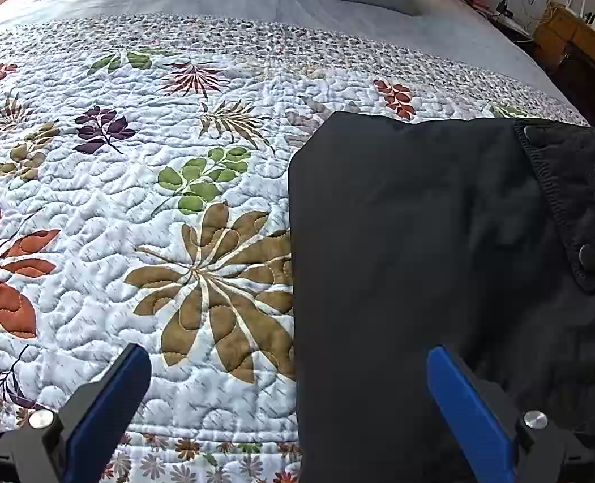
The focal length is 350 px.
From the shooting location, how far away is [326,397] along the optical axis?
16.3 cm

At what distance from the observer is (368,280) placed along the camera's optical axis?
7.43 inches

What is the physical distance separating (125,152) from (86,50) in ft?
0.943

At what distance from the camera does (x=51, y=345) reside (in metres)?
0.166

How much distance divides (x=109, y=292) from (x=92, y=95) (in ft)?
0.885

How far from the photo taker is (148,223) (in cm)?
23.9

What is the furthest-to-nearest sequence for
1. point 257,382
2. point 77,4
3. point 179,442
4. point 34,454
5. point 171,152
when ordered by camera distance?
1. point 77,4
2. point 171,152
3. point 257,382
4. point 179,442
5. point 34,454

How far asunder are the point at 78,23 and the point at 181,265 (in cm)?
57.5

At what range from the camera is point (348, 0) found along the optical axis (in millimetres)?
734

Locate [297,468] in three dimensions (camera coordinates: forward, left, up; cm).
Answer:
(16.2, -0.1, -12.5)

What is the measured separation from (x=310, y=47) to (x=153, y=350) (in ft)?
1.724

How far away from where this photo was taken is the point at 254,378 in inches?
7.38

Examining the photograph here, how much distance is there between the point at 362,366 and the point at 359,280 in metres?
0.049

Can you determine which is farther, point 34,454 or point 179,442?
point 179,442

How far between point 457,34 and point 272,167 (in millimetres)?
809

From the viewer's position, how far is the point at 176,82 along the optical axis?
376 millimetres

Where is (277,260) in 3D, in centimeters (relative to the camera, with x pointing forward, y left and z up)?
(24.7, 1.4, -1.3)

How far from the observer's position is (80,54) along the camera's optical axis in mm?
384

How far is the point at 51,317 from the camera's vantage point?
17.6cm

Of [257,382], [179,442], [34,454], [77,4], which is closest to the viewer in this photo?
[34,454]

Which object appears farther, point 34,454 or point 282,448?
point 282,448

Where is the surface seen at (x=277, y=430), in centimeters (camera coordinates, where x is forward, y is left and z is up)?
(17.3, 1.1, -10.5)

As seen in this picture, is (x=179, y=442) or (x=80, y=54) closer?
(x=179, y=442)
